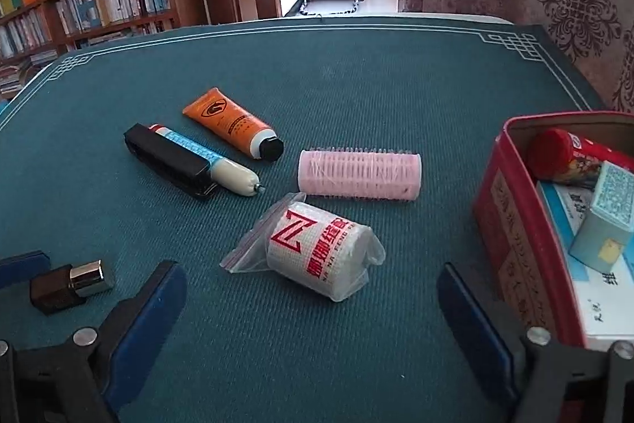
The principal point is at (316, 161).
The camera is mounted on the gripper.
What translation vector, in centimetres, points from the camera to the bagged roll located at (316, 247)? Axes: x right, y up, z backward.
(0.2, -3.4, -14.9)
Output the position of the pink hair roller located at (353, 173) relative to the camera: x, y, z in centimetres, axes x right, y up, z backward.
(2.3, -0.2, -19.5)
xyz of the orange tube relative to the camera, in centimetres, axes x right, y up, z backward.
(-7.8, 4.7, -26.5)
